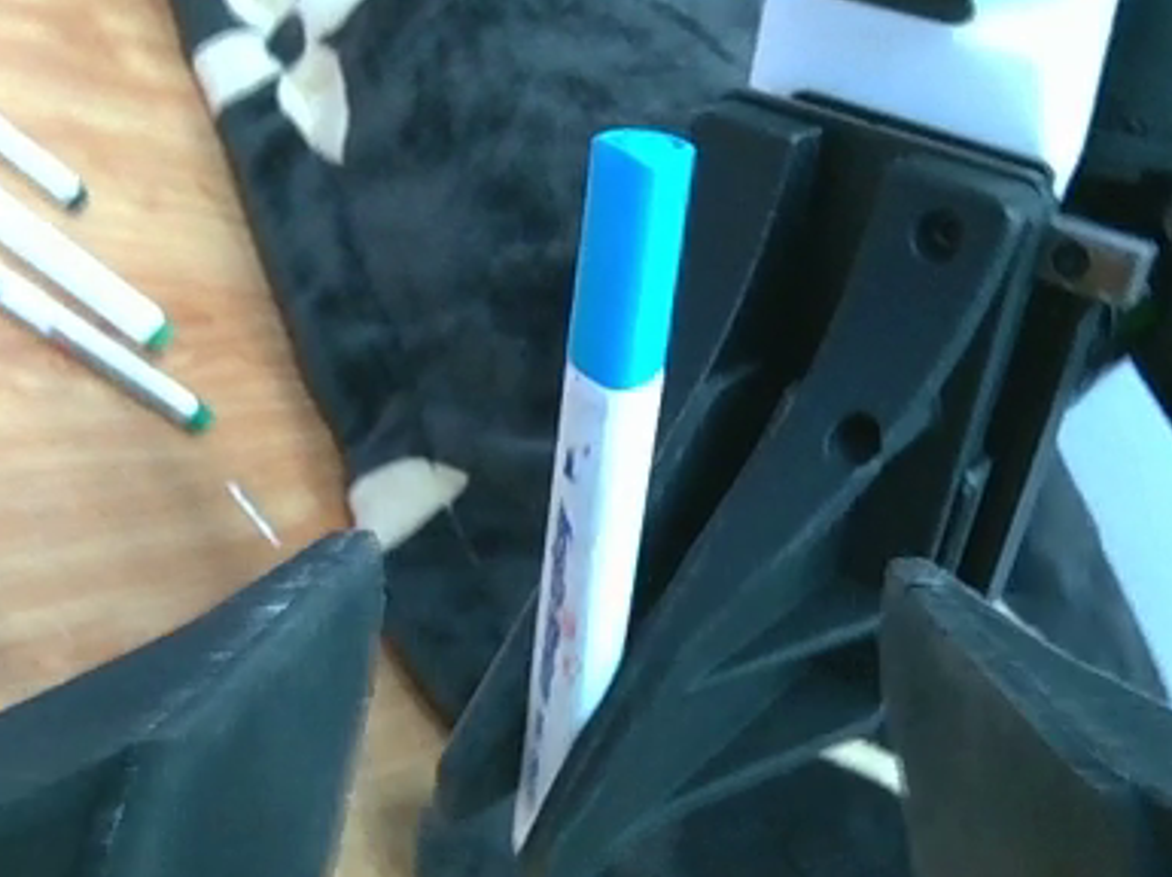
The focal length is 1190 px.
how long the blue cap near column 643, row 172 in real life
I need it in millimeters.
31 mm

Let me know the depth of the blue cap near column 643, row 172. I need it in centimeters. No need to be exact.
14 cm

